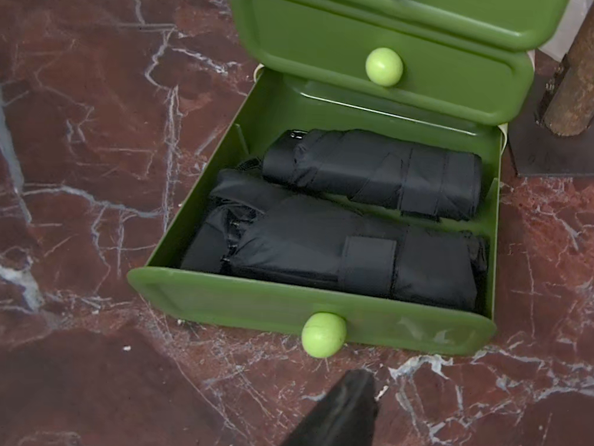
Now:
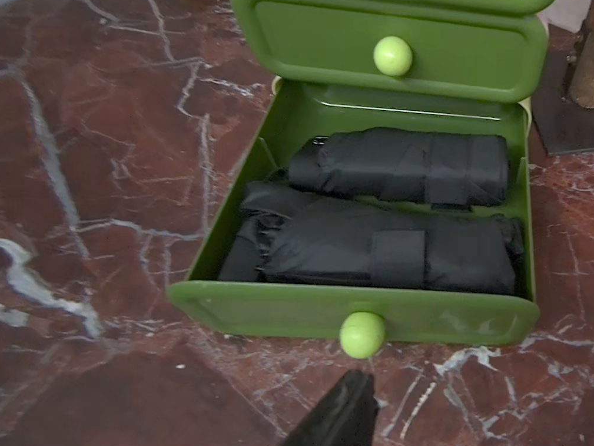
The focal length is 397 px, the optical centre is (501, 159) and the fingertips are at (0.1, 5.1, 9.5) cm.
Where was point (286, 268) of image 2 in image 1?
[254, 262]
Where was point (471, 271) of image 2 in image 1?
[436, 284]
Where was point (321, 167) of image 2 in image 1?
[297, 163]
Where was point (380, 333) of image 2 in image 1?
[341, 335]
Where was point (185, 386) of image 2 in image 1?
[130, 369]
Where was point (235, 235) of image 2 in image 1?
[202, 222]
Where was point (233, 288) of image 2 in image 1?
[199, 278]
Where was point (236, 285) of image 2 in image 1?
[203, 276]
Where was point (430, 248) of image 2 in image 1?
[400, 258]
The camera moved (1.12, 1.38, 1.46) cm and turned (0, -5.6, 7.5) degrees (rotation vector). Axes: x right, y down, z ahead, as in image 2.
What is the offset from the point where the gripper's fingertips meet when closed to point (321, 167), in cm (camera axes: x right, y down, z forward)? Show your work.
Match in image 1: (297, 163)
Lens distortion: small
With the camera's turn undone = (297, 163) rotated by (0, 5.6, -7.5) degrees = (346, 186)
Disparity in x = 346 − 321 = 25 px
Pixels from centre = 346 − 501 = -155 px
Depth = (focal length × move right − pixels from centre × move ahead) ÷ disparity = (397 × 1.12 − (-155) × 1.46) ÷ 25 = (444.64 − (-226.3)) ÷ 25 = 670.94 ÷ 25 = 26.8 cm
Right of the camera = (x − centre x) × depth ÷ focal length = (321 − 501) × 26.8 ÷ 397 = -12.2 cm
Down from the camera = (y − centre y) × depth ÷ focal length = (167 − 159) × 26.8 ÷ 397 = 0.5 cm
Offset = (right, down, depth) − fingertips = (-12.2, 0.5, 26.8) − (0.1, 5.1, 9.5) = (-12.3, -4.6, 17.3) cm
Would closing now pinch that exact spot? no
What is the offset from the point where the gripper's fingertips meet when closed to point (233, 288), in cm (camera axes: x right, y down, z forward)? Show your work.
Match in image 1: (199, 278)
Lens distortion: small
With the camera's turn undone = (199, 278) rotated by (0, 5.6, -7.5) degrees = (273, 304)
Disparity in x = 273 − 233 = 40 px
Pixels from centre = 273 − 501 = -228 px
Depth = (focal length × move right − pixels from centre × move ahead) ÷ disparity = (397 × 1.12 − (-228) × 1.46) ÷ 40 = (444.64 − (-332.88)) ÷ 40 = 777.52 ÷ 40 = 19.4 cm
Right of the camera ≈ -13.1 cm
Down from the camera ≈ 5.9 cm
Offset = (right, down, depth) − fingertips = (-13.1, 5.9, 19.4) − (0.1, 5.1, 9.5) = (-13.2, 0.8, 9.9) cm
Would closing now pinch that exact spot? no
